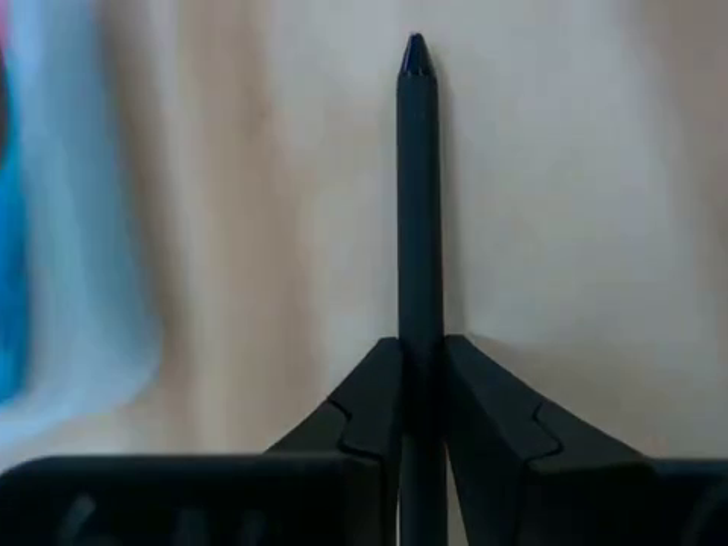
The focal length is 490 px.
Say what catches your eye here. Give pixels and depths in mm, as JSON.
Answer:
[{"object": "thin dark pen", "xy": [417, 197], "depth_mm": 107}]

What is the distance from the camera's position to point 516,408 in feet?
0.233

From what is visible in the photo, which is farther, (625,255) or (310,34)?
(310,34)

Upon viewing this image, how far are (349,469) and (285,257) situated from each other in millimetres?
96

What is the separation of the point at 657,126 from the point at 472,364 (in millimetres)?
58

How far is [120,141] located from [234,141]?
0.165 feet

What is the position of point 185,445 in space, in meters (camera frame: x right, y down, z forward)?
(-0.052, 0.051, 0.145)

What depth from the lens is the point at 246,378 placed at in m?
0.136

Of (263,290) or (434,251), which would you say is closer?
(434,251)

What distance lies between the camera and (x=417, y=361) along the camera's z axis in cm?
10.2

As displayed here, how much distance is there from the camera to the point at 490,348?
10.4 centimetres

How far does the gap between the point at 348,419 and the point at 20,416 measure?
17.1cm

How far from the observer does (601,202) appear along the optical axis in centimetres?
9.6

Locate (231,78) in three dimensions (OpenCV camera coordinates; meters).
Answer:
(-0.039, -0.057, 0.146)

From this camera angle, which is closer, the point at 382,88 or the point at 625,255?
the point at 625,255

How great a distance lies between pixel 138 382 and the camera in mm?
147

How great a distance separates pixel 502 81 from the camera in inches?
4.21

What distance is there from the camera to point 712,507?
0.112 ft
